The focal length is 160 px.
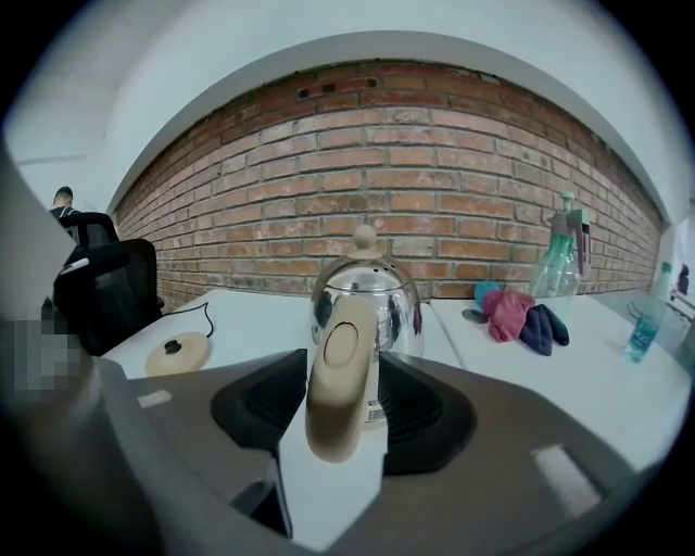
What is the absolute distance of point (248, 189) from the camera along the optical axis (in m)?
0.454

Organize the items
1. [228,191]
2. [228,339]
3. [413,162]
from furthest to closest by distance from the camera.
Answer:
[228,191]
[413,162]
[228,339]

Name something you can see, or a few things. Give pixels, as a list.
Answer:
- beige handle (339, 375)

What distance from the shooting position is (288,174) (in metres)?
0.420

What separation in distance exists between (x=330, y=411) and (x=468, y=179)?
1.724 feet

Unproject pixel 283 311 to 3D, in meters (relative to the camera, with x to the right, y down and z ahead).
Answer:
(-0.170, 0.113, 0.439)

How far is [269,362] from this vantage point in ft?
0.231

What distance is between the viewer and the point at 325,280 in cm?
16.4

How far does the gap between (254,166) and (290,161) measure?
0.426 feet

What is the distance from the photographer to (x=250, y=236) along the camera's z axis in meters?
0.498

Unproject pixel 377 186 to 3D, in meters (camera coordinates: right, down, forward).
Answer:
(0.084, -0.217, 0.390)

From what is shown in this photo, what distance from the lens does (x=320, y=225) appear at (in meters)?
0.446

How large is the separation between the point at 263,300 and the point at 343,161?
481mm

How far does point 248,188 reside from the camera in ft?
1.485

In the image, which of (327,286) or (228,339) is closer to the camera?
(327,286)

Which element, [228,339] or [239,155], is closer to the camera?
[228,339]

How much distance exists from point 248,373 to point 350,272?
0.393 ft

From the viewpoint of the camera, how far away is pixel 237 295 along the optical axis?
0.536 m
